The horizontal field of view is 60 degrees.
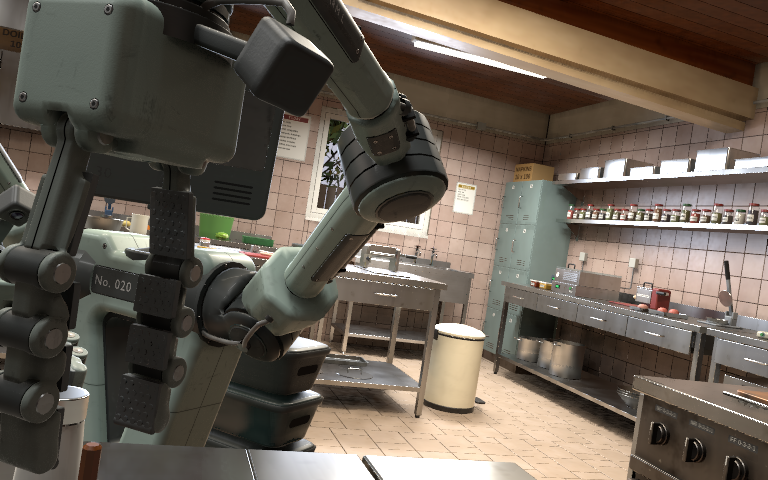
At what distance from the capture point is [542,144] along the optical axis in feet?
23.661

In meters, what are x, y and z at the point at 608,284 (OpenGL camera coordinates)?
(1.836, -0.364, -5.397)

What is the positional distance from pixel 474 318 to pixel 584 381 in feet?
6.021

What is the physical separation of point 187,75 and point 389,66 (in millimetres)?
6377

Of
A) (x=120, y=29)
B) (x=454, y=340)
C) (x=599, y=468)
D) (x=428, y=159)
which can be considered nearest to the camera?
(x=120, y=29)

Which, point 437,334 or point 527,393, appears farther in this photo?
point 527,393

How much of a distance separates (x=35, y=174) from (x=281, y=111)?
5677mm

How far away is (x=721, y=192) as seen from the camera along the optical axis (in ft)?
15.655

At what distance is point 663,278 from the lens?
17.069 feet

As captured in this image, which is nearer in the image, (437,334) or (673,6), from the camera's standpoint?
(673,6)

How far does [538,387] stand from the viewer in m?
5.887

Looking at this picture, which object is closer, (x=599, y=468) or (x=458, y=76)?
(x=599, y=468)

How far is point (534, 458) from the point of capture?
3750 mm

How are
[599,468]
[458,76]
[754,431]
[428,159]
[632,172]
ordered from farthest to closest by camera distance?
[458,76], [632,172], [599,468], [754,431], [428,159]

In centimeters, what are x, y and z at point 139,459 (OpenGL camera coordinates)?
(-18.9, -16.9, -50.9)

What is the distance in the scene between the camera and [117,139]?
0.254 metres

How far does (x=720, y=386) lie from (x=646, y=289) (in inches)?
135.68

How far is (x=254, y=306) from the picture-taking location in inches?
30.74

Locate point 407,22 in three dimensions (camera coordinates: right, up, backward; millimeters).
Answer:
(138, 1280, -3883)

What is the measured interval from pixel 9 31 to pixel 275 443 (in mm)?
5523

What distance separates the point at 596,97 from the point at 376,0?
3.178 meters

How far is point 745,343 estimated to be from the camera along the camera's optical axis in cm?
355.6

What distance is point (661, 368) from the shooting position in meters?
5.082
